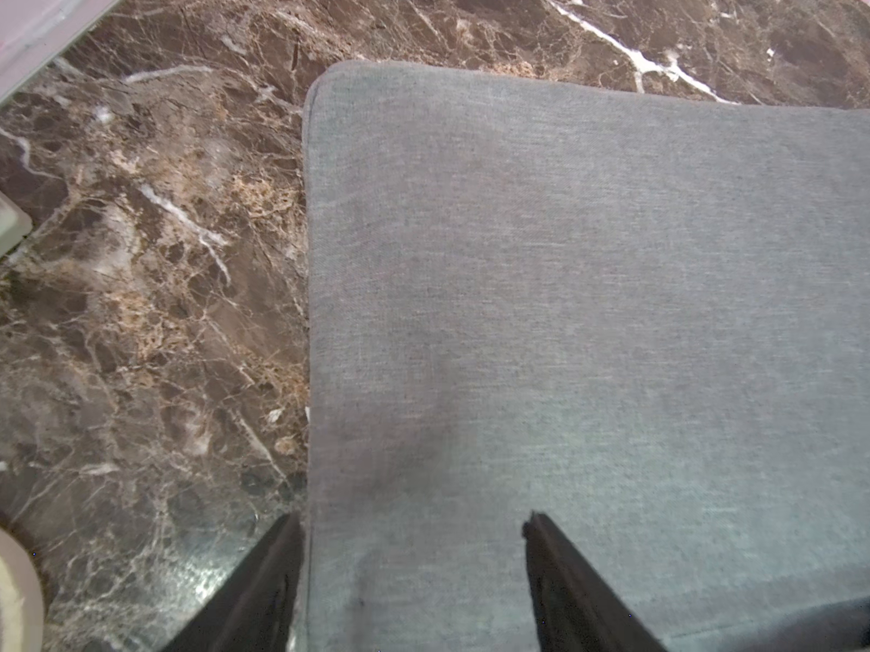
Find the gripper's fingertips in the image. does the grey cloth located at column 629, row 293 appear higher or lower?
The grey cloth located at column 629, row 293 is higher in the image.
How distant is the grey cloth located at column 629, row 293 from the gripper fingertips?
I estimate 14 centimeters.
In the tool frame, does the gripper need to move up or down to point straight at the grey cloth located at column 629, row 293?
For pointing at the grey cloth located at column 629, row 293, the required vertical shift in the gripper frame is up.
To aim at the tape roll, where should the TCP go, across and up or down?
The offset is 15 centimeters to the left and 5 centimeters down.
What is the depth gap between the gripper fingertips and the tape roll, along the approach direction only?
About 2 centimeters along the axis.
